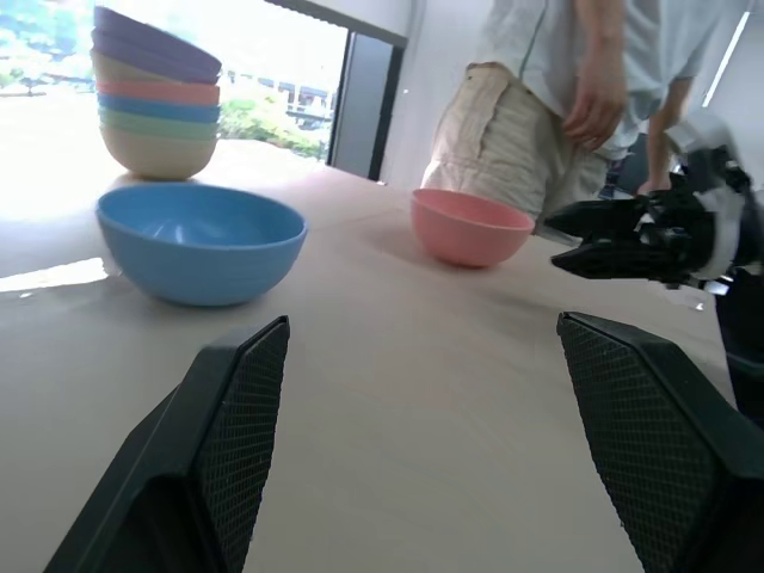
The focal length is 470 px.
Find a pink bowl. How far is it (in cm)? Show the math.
Location: (466, 229)
Edge pixels: (412, 217), (522, 244)
Size in the image = sqrt((522 - 412)**2 + (244 - 217)**2) = 113 px
Actual size ~ 10.9 cm
Depth = focal length * actual size / size in the image = 470 * 10.9 / 113 = 45.3 cm
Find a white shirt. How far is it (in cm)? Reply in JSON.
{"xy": [534, 36], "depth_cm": 83.7}
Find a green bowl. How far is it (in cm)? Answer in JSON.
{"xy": [128, 122], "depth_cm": 50.1}
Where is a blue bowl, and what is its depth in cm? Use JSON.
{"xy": [197, 114], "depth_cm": 52.6}
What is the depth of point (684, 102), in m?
0.90
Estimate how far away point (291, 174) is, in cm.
79.1
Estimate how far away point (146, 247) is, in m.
0.27
